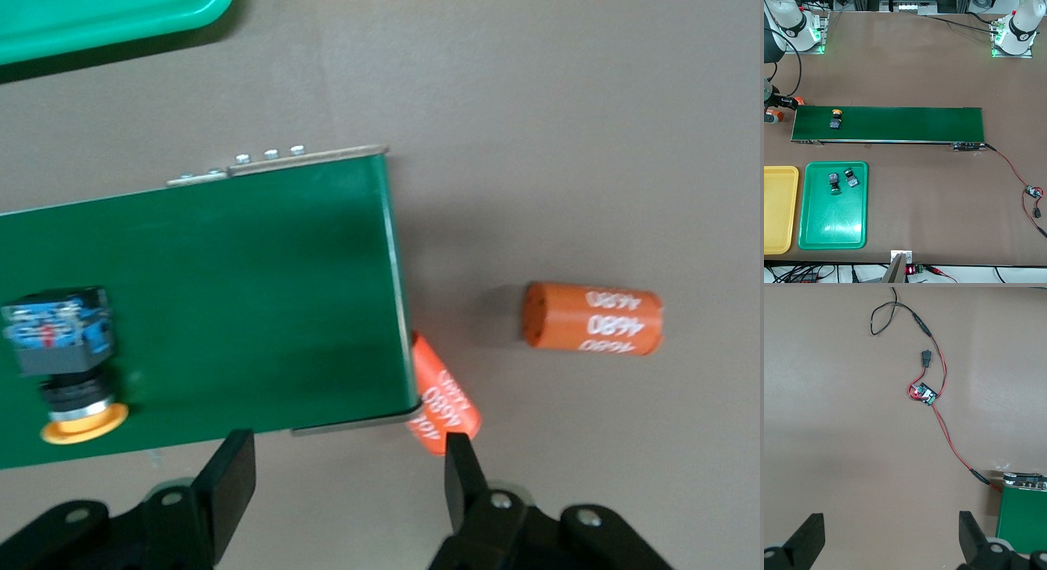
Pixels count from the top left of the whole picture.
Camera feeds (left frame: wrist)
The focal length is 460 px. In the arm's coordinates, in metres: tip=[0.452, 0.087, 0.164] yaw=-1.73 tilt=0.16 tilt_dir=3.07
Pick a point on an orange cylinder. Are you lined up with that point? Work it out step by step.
Orange cylinder: at (445, 410)
Where the gripper would land: (359, 341)
Gap right in the image ≈ 0.056 m
Gap up in the image ≈ -0.064 m
Image right, in the arm's axes = (cos(yaw), sin(yaw)) = (cos(-1.73), sin(-1.73)) = (-0.159, -0.987)
Image up, in the arm's axes = (-sin(yaw), cos(yaw)) = (0.987, -0.159)
Move = gap right × image right + gap up × image up = 0.056 × (-0.159, -0.987) + (-0.064) × (0.987, -0.159) = (-0.072, -0.045) m
Target = tip + move = (0.452, 0.087) + (-0.072, -0.045) = (0.380, 0.042) m
Distance to move = √((-0.072)² + (-0.045)²) = 0.085 m
Lined up (within 0.02 m)? 0.085 ≥ 0.02, so no
